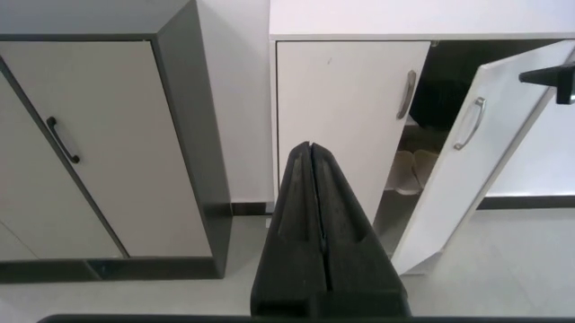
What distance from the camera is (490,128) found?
0.513 meters

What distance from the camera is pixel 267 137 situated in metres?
0.895

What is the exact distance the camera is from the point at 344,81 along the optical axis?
0.490m

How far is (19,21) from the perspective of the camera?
1.569 ft

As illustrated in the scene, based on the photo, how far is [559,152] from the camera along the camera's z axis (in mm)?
995

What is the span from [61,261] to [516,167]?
1489 mm

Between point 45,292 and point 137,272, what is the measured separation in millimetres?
283

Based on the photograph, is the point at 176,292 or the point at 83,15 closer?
the point at 83,15

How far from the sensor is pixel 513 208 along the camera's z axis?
1.128m

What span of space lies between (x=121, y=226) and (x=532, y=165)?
4.309 ft

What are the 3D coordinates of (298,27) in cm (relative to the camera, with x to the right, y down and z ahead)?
(2.2, -21.0, 44.7)

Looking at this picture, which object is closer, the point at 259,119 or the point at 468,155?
the point at 468,155

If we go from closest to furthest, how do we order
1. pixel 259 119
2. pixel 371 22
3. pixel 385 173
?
pixel 371 22 < pixel 385 173 < pixel 259 119

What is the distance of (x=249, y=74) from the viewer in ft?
2.501

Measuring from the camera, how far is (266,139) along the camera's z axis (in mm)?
901

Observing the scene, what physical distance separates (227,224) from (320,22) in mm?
729

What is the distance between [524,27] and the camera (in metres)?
0.463

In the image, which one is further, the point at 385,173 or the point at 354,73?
the point at 385,173

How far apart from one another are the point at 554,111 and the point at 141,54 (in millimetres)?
1112

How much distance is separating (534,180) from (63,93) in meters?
1.430

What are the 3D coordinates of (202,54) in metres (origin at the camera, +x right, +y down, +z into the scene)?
(-0.191, -0.264, 0.697)

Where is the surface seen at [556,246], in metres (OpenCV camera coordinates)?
(0.945, 0.275, 1.026)

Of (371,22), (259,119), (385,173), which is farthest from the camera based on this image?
(259,119)
